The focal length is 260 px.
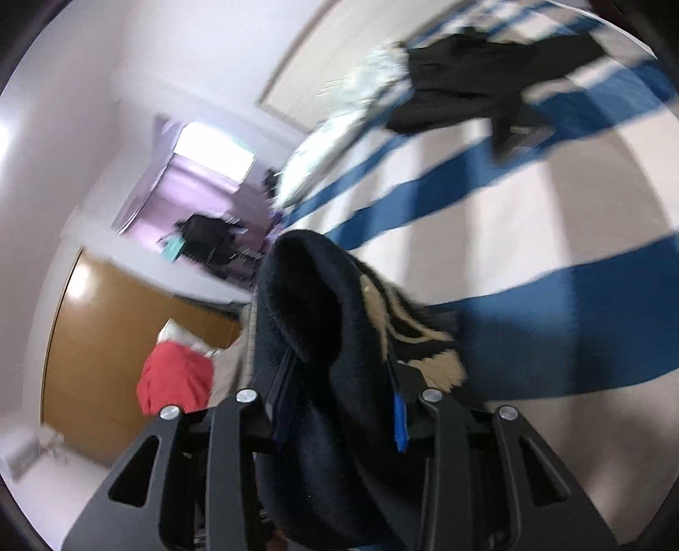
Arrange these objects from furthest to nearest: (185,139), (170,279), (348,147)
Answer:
(185,139), (170,279), (348,147)

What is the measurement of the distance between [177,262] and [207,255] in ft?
1.221

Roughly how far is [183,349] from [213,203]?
3501 mm

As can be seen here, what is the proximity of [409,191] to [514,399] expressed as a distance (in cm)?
47.8

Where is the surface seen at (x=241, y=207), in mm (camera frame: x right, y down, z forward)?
(-1741, -1354, 4177)

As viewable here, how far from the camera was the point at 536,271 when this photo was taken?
9.52 inches

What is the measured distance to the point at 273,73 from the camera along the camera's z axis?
4.459 ft

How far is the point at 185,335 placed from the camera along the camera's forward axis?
1486 millimetres

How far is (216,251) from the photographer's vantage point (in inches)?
107.72

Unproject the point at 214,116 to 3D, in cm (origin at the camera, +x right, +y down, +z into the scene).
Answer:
(-116.0, -153.7, 179.7)

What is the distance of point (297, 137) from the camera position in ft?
6.498

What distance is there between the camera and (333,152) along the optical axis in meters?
1.125

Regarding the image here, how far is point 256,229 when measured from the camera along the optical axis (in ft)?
13.795

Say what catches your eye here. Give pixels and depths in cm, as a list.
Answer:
- striped bed [531,221]: 27.0 cm
- black garment [467,81]: 39.4 cm

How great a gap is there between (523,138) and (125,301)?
266.6 cm

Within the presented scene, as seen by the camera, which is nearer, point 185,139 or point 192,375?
point 192,375

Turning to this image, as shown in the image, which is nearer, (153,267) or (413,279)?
(413,279)

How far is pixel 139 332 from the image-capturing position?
175.9cm
